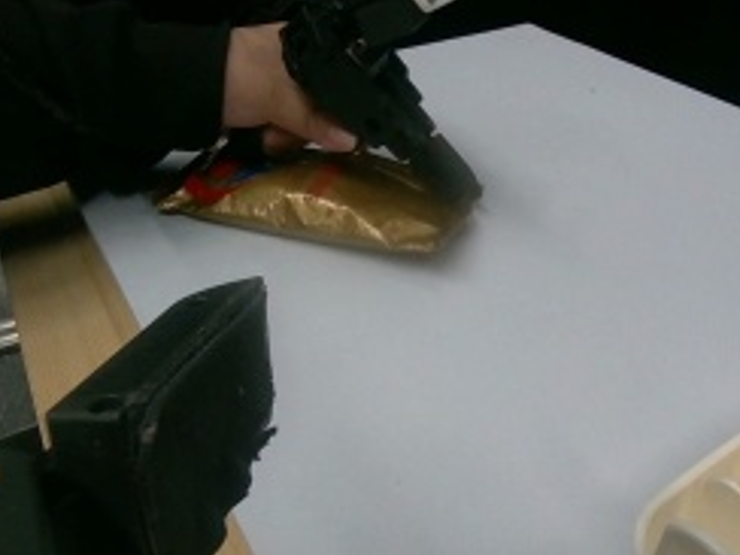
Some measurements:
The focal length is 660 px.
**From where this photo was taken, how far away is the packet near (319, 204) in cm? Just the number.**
38.7

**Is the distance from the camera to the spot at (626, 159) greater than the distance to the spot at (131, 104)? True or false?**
True.

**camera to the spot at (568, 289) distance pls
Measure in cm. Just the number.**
34.8

